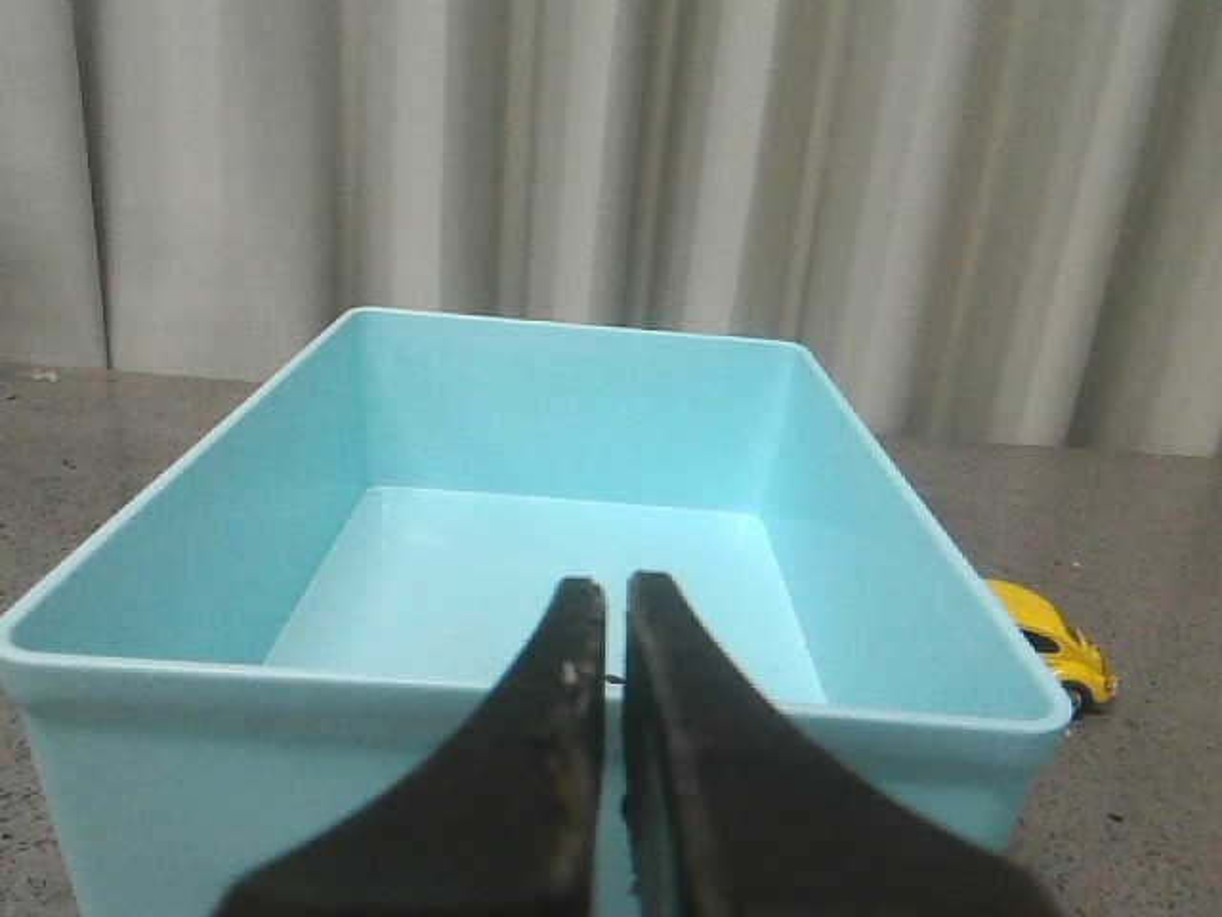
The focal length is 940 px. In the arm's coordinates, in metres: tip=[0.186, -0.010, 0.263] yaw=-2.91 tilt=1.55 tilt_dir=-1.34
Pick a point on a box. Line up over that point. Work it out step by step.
Box: pixel (316, 593)
Spot straight below the gripper: below the image
Offset right in the image ≈ -0.102 m
Offset up in the image ≈ 0.263 m
Image right, in the arm's axes = (cos(yaw), sin(yaw)) = (cos(-2.91), sin(-2.91)) = (-0.973, -0.230)
Image up, in the arm's axes = (-sin(yaw), cos(yaw)) = (0.230, -0.973)
Move = offset right * image right + offset up * image up = -0.102 * (-0.973, -0.230) + 0.263 * (0.230, -0.973) = (0.160, -0.232) m
Target = tip + move = (0.186, -0.010) + (0.160, -0.232) = (0.346, -0.242) m
Length of the move = sqrt(0.160^2 + (-0.232)^2) = 0.282 m
Lined up before moving (within 0.02 m)? 0.282 >= 0.02, so no
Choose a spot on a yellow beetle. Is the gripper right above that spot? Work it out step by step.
Yellow beetle: pixel (1075, 660)
Spot straight below the gripper: below the image
Offset right in the image ≈ 0.213 m
Offset up in the image ≈ 0.225 m
Image right, in the arm's axes = (cos(yaw), sin(yaw)) = (cos(-2.91), sin(-2.91)) = (-0.973, -0.230)
Image up, in the arm's axes = (-sin(yaw), cos(yaw)) = (0.230, -0.973)
Move = offset right * image right + offset up * image up = 0.213 * (-0.973, -0.230) + 0.225 * (0.230, -0.973) = (-0.155, -0.268) m
Target = tip + move = (0.186, -0.010) + (-0.155, -0.268) = (0.031, -0.278) m
Length of the move = sqrt((-0.155)^2 + (-0.268)^2) = 0.310 m
Lined up (within 0.02 m)? 0.310 >= 0.02, so no
